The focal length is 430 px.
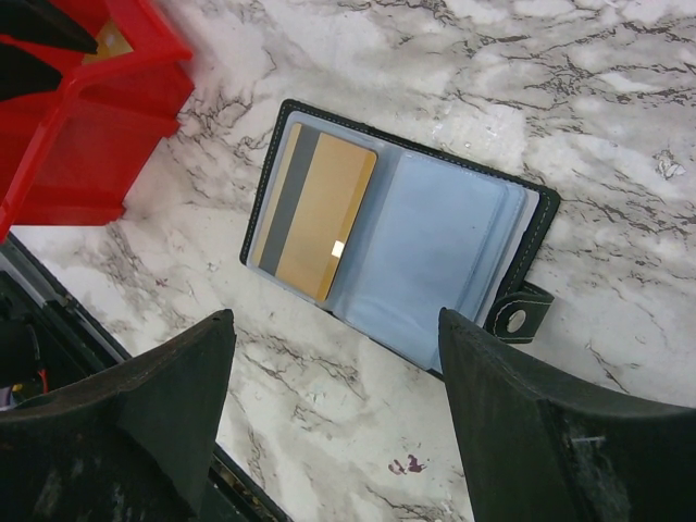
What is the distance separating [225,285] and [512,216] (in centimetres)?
19.0

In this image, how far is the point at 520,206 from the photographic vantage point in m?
0.184

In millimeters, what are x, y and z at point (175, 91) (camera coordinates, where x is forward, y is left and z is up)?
(281, 117, 114)

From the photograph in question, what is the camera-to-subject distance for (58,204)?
0.280m

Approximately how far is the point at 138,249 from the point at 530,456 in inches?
13.03

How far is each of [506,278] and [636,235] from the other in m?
0.054

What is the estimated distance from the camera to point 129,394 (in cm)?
8.0

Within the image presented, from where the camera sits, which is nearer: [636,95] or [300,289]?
[636,95]

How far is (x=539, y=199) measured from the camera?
18.5cm

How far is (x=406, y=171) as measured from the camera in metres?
0.207

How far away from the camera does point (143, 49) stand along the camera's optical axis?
9.68 inches

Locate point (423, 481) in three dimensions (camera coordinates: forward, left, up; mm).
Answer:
(227, -39, -117)

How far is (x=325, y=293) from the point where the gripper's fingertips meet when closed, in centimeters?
8.4

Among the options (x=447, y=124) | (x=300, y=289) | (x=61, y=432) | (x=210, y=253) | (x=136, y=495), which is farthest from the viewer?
(x=210, y=253)

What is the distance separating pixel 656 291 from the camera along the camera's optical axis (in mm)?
170

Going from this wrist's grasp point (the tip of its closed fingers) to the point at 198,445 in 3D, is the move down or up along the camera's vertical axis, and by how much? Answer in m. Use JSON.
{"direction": "down", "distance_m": 0.029}

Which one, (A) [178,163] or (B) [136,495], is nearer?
(B) [136,495]

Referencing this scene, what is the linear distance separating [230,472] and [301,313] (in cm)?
13.9

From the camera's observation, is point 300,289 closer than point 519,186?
No

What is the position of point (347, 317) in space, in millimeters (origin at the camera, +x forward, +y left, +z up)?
(232, 2, -29)

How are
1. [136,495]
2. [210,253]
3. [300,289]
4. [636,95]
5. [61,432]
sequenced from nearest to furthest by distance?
[61,432] < [136,495] < [636,95] < [300,289] < [210,253]

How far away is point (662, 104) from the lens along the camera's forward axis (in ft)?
0.540

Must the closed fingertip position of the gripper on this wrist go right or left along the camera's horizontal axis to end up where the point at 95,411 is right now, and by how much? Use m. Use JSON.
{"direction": "left", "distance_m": 0.037}

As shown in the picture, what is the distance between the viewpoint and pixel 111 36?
30.3 centimetres

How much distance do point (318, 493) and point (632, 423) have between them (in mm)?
256

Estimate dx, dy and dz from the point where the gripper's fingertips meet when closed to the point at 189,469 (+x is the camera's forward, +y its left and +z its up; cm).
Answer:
(-4.1, 3.5, -3.3)

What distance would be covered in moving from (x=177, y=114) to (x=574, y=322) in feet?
0.921
